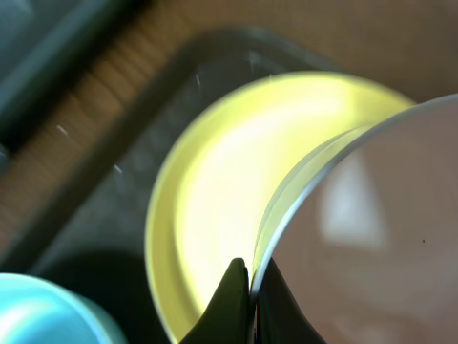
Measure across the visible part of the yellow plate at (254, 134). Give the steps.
True size ≈ 15.9 cm
Edge pixels: (149, 278), (339, 74)
Size in the image = √((339 - 149)² + (278 - 74)²) = 279 px
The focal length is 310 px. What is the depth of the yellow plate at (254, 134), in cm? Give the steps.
Distance from the camera = focal length · true size / size in the image = 310 · 15.9 / 279 = 17.7 cm
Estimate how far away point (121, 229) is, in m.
0.183
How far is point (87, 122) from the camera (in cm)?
20.5
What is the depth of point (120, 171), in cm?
19.4
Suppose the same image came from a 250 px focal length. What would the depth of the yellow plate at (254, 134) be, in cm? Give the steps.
Distance from the camera = focal length · true size / size in the image = 250 · 15.9 / 279 = 14.2 cm
